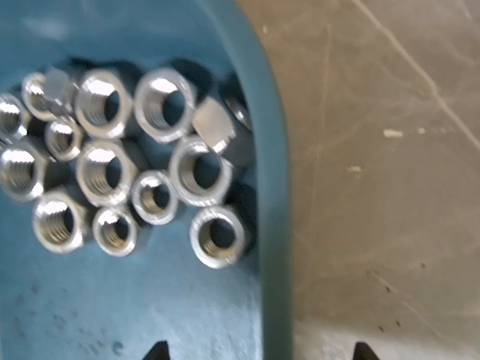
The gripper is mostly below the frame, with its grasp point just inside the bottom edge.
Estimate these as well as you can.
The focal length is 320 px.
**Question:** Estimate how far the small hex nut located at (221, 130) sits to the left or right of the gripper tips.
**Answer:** 1.1 centimeters to the left

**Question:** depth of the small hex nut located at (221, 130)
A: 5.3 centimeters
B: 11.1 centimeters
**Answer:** B

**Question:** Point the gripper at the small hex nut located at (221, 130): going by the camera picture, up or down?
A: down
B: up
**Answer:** B

